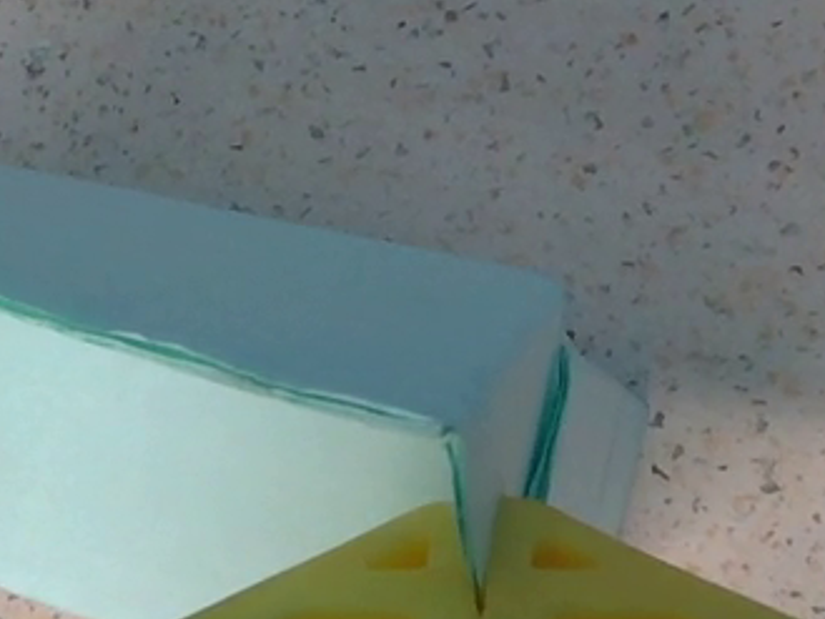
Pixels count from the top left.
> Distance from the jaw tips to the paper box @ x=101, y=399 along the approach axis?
Around 13 mm
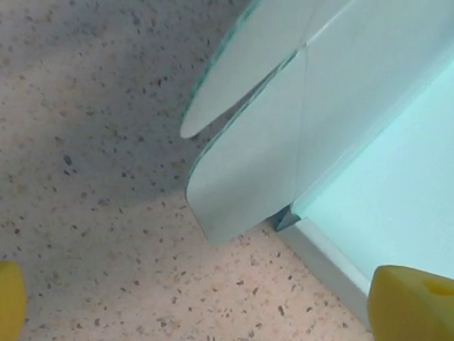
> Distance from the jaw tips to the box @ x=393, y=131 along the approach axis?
Around 138 mm
